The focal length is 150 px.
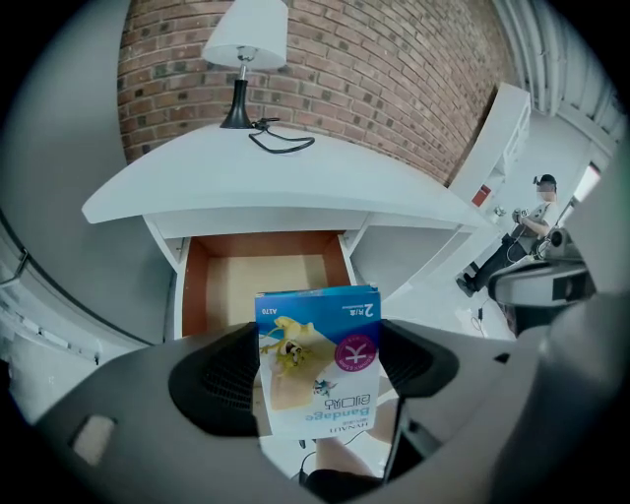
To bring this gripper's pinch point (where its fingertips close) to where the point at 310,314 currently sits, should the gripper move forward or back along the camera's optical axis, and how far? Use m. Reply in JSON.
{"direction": "back", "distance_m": 0.026}

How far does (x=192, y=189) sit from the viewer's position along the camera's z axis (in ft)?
0.277

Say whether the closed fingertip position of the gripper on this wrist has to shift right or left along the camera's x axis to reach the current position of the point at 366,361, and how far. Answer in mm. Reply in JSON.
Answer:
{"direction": "right", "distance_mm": 23}

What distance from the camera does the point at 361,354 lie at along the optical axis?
0.261ft

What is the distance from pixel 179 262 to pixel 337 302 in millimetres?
245

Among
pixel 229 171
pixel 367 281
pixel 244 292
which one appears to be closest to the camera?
pixel 229 171

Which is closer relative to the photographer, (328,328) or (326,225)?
(328,328)

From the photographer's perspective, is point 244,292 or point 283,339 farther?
point 244,292

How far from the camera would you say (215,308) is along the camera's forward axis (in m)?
0.254

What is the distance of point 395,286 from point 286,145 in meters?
0.840

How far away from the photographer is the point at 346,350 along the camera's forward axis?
0.080 meters

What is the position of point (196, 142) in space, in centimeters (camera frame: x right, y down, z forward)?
(-19.6, -17.6, 17.0)

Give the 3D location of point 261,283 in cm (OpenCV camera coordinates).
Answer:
(-12.2, 7.1, 30.9)

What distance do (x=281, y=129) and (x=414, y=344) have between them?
1.948 ft

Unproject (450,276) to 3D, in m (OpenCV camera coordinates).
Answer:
(1.461, 0.283, 1.307)

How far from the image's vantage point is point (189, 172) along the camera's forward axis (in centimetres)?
9.9

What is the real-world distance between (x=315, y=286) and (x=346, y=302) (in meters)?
0.260

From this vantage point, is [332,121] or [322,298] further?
[332,121]

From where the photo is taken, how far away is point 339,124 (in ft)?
1.809

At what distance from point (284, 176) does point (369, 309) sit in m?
0.127

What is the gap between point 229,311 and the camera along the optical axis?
0.857 feet

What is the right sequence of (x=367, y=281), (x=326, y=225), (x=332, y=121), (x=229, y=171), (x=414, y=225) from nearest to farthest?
(x=229, y=171) < (x=326, y=225) < (x=414, y=225) < (x=332, y=121) < (x=367, y=281)

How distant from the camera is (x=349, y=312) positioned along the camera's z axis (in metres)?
0.085

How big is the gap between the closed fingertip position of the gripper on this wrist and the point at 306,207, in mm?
89

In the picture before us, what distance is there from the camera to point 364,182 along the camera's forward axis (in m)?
0.172

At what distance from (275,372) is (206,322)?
25.6 centimetres

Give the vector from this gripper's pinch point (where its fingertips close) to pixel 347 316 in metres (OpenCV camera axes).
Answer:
(0.011, -0.013, -0.025)
